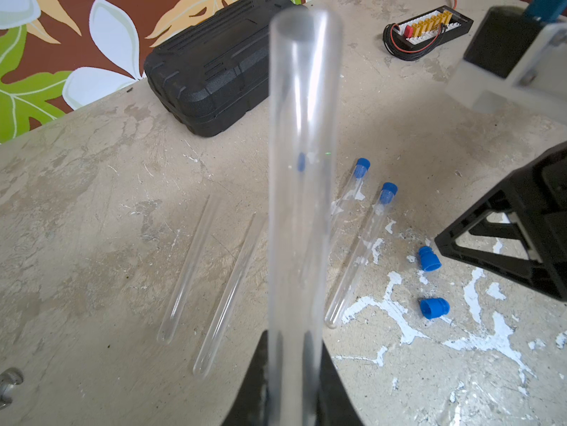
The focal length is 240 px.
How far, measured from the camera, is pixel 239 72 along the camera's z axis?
0.306 metres

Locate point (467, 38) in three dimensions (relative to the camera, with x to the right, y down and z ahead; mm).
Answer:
(324, -286, 405)

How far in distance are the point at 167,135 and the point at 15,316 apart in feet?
0.818

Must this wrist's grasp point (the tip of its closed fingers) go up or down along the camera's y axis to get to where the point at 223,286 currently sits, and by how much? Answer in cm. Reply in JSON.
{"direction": "down", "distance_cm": 2.1}

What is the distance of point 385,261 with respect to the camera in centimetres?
24.4

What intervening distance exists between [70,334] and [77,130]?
0.937 feet

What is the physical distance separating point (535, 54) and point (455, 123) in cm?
22.9

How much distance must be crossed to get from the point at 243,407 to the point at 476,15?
659 mm

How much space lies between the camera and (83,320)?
0.795 feet

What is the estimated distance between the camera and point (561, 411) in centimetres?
18.1

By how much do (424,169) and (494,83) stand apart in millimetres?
166

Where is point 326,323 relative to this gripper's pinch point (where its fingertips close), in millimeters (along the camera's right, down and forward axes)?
(38, 47, 126)

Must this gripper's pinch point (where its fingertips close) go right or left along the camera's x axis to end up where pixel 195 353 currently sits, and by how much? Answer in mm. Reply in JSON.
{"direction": "left", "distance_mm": 83}

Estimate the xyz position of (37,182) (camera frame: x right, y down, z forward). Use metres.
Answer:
(-0.330, -0.038, 0.330)

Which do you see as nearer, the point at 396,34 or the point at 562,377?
the point at 562,377

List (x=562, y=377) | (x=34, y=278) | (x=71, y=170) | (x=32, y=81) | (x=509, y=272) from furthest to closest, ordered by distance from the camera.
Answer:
(x=32, y=81), (x=71, y=170), (x=34, y=278), (x=562, y=377), (x=509, y=272)

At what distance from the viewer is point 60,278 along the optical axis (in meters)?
0.264

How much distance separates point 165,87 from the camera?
0.985 feet

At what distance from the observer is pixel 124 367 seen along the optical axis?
0.724 feet

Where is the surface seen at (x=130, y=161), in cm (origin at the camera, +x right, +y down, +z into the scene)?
(-21.0, -6.6, 33.4)

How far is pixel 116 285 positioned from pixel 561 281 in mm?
347

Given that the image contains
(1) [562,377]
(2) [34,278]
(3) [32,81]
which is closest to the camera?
(1) [562,377]

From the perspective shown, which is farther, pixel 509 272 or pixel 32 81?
pixel 32 81

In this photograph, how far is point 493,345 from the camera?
0.666 feet

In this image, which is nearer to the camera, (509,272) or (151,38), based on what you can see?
(509,272)

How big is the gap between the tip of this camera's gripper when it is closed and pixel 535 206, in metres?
0.140

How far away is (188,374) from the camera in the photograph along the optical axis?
0.701 feet
